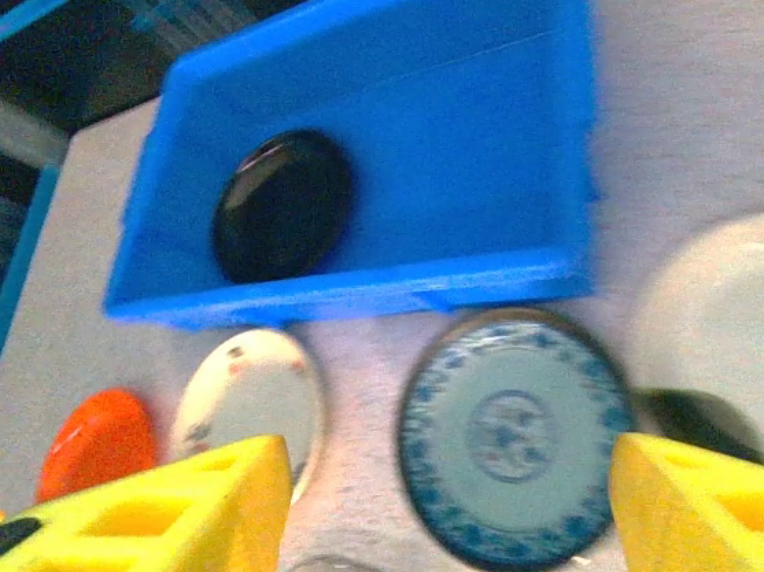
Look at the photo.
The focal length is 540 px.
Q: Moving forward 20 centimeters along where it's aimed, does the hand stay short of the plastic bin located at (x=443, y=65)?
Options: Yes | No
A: Yes
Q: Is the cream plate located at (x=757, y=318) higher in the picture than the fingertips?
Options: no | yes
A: yes
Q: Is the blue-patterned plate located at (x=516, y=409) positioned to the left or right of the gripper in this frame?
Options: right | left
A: right
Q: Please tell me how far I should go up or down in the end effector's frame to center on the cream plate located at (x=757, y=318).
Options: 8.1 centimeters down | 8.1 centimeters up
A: 8.1 centimeters down
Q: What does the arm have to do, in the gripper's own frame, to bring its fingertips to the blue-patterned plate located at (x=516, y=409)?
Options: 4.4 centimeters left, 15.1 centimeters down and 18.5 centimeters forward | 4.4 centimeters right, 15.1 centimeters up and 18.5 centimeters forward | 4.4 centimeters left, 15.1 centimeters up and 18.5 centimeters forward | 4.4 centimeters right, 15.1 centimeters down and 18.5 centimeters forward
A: 4.4 centimeters right, 15.1 centimeters down and 18.5 centimeters forward
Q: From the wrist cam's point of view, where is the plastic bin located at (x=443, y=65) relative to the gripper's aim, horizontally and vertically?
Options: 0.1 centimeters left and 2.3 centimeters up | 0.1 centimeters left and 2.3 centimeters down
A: 0.1 centimeters left and 2.3 centimeters up
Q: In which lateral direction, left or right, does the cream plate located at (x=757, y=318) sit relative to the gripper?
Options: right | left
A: right
